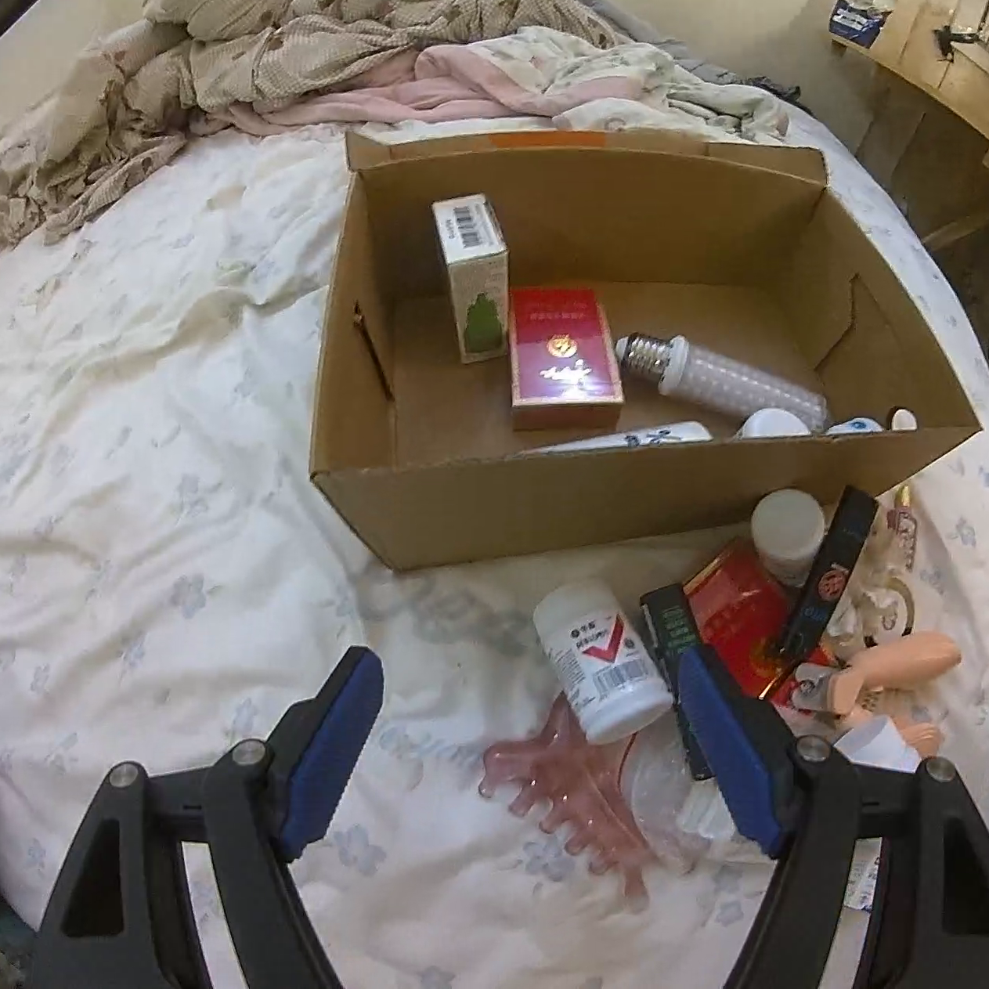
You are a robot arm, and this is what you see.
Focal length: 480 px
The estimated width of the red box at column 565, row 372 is 52 mm.
